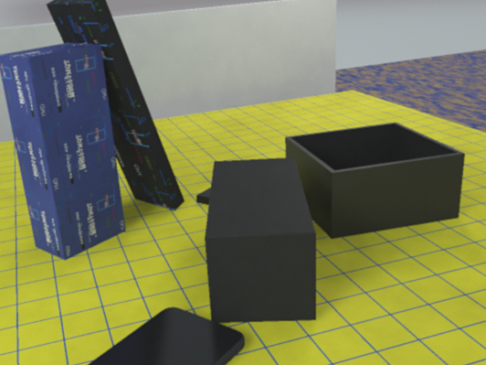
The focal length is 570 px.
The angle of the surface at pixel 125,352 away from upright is 90°.
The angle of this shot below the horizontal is 21°.
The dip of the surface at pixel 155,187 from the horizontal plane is 71°.
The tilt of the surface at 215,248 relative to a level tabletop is 90°.
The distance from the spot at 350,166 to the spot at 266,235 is 11.4 inches.
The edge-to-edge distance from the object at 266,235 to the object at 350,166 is 0.8 inches.
